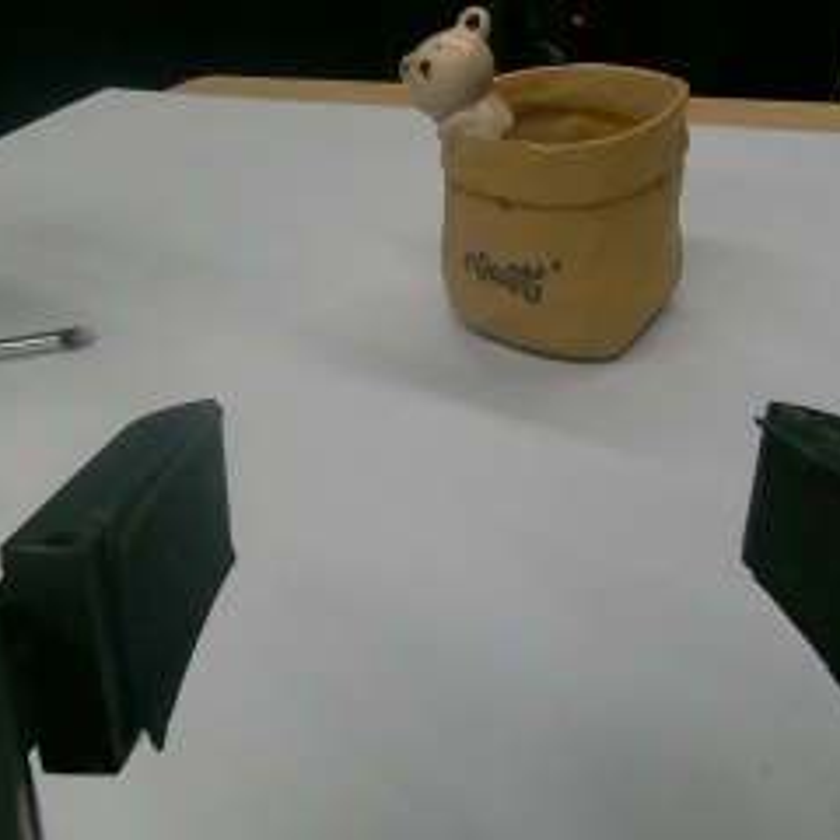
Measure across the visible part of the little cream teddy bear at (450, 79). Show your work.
True size ~ 2.5 cm
Endpoints: (411, 89), (493, 70)
Size in pixels = sqrt((493 - 411)**2 + (89 - 70)**2) = 84 px
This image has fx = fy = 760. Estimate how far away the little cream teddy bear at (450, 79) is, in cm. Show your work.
Distance = focal length * true size / size in pixels = 760 * 2.5 / 84 = 22.6 cm
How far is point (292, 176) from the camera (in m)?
0.43
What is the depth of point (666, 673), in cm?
17.1
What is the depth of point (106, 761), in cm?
6.9
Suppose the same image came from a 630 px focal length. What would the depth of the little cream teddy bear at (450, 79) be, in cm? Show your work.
Distance = focal length * true size / size in pixels = 630 * 2.5 / 84 = 18.8 cm
